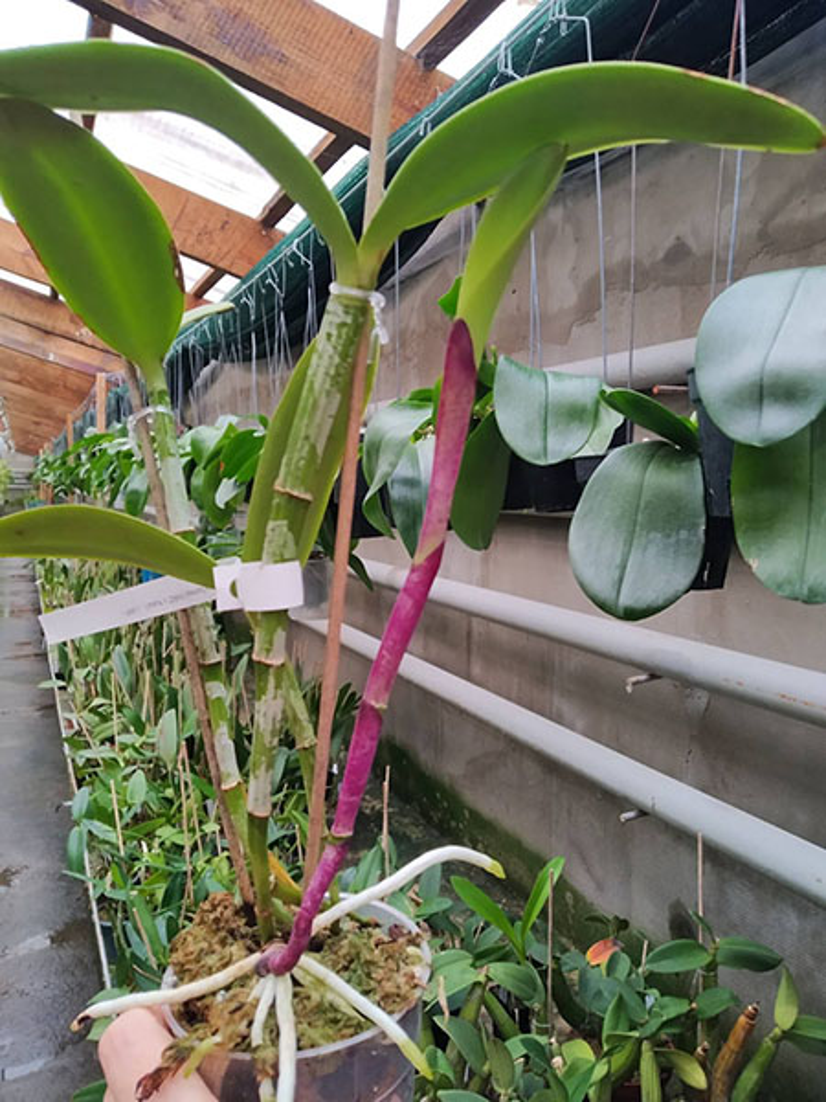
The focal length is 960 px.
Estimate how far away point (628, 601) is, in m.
0.53
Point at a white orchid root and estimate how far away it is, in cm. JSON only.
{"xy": [169, 992], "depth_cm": 39.4}
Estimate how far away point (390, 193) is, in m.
0.36
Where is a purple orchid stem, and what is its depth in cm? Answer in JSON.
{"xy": [391, 634], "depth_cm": 36.0}
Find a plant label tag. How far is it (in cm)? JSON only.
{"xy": [122, 608], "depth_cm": 45.4}
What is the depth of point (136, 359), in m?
0.47
